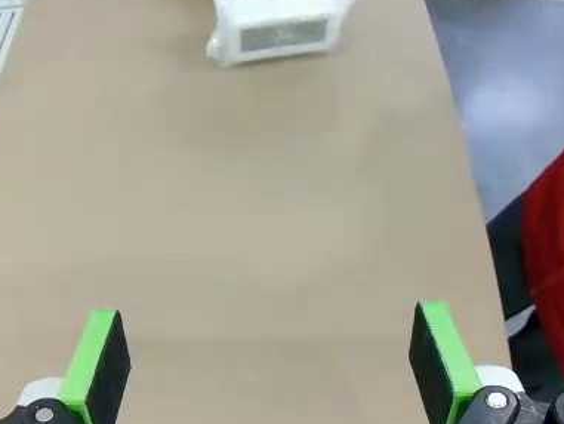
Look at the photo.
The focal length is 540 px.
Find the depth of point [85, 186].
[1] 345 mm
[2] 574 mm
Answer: [2] 574 mm
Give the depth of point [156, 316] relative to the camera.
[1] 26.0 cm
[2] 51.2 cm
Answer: [2] 51.2 cm
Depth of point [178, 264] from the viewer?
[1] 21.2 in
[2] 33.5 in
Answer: [1] 21.2 in
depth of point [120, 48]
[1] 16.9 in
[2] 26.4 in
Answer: [2] 26.4 in
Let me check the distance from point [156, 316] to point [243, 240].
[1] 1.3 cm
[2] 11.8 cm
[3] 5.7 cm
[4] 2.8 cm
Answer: [2] 11.8 cm
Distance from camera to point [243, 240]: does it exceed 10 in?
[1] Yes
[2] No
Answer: [1] Yes
